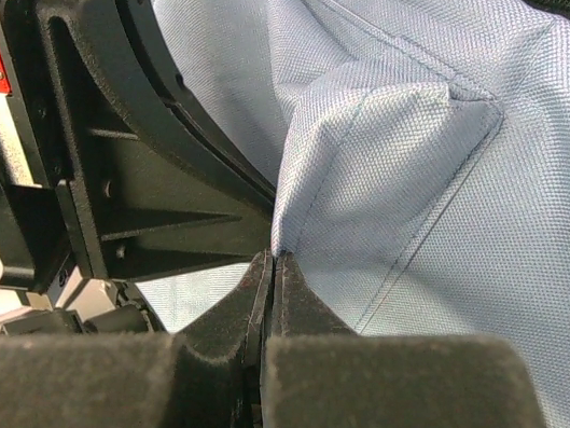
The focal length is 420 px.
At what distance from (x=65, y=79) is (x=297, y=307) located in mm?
82

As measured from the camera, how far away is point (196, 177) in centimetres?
13.7

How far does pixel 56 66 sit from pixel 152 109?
26 millimetres

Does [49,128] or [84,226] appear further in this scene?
[84,226]

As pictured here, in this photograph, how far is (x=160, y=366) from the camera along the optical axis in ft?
0.115

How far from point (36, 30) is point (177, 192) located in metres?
0.065

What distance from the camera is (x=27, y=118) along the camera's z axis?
10.4 centimetres

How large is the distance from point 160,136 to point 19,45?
40 millimetres

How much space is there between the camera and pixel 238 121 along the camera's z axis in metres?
0.217

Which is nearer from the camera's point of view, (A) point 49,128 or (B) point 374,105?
(A) point 49,128

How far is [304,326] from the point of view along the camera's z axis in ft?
0.269

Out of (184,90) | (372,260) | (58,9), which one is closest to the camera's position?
(58,9)

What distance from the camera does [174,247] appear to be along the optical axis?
167 mm

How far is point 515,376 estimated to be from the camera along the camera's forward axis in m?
0.031

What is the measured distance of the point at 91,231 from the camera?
0.461 ft

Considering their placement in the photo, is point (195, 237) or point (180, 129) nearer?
point (180, 129)

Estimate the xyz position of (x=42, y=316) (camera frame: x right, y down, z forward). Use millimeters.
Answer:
(-228, 96, 402)

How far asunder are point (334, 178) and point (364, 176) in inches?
0.41

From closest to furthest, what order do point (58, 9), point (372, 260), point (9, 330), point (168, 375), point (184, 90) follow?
point (168, 375)
point (58, 9)
point (184, 90)
point (372, 260)
point (9, 330)

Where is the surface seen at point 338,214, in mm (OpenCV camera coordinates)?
(20, 0, 156)

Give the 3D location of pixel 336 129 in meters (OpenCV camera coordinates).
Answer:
(0.017, -0.027, 0.136)

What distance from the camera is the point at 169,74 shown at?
0.137 meters

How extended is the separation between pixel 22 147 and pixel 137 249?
0.214 feet
